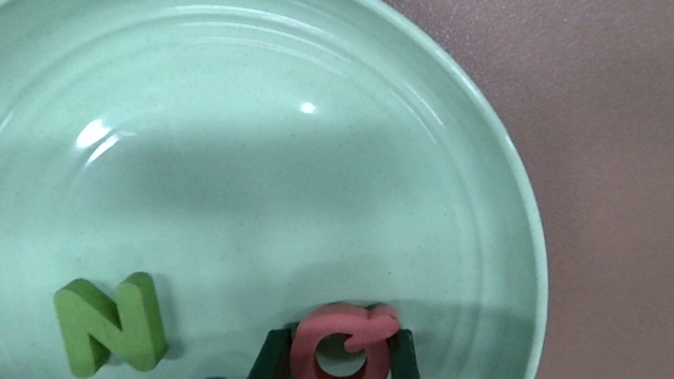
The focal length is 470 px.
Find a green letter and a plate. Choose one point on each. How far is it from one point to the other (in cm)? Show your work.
Green letter: pixel (97, 327), depth: about 15.1 cm
Plate: pixel (212, 118), depth: about 14.6 cm
Gap across the image: about 7.8 cm
Depth gap = 15.1 - 14.6 = 0.5 cm
Straight-line distance = sqrt(gap across the image^2 + depth gap^2) = sqrt(7.8^2 + 0.5^2) = 7.8 cm
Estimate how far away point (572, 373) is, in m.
0.165
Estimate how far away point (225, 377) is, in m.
0.161
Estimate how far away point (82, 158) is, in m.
0.148
